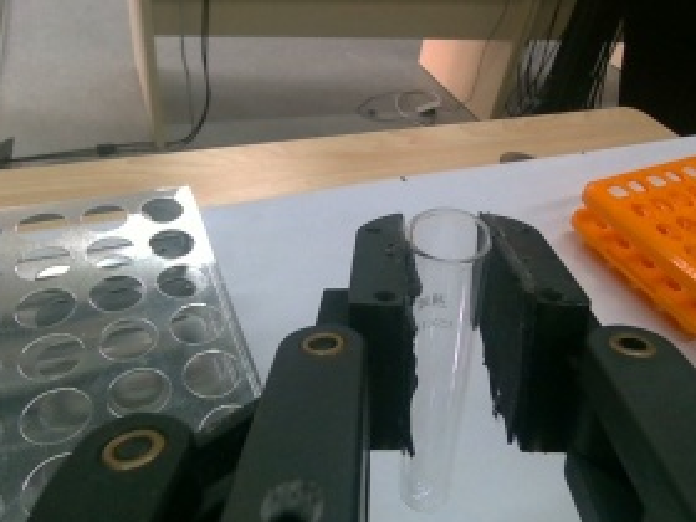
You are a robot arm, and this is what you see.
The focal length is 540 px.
If I'm looking through this camera, how far away is the white counter at pixel (284, 237)? A rough figure will do. -> I'd estimate 14 in.
Pixel (403, 142) — depth? A rough figure will do. -> It's roughly 20 in from the lens.
Give the depth of pixel (406, 406) relative to the camera. A rough figure will do. -> 3 in, roughly.
How far would I have to move to get from the white counter at pixel (284, 237) to pixel (403, 142) in a straight line? A rough figure will do. -> Best guess: 8 in.
Measure how far pixel (406, 406) and pixel (254, 150) are from each other. A rough figure will do. -> Estimated: 16 in.
If you measured from the camera, how much farther would pixel (254, 150) be than pixel (625, 431)? A rough figure will do. -> It's 16 in deeper.
What depth would a depth sensor at the camera report for pixel (473, 287)? A rough figure will do. -> About 4 in from the camera.
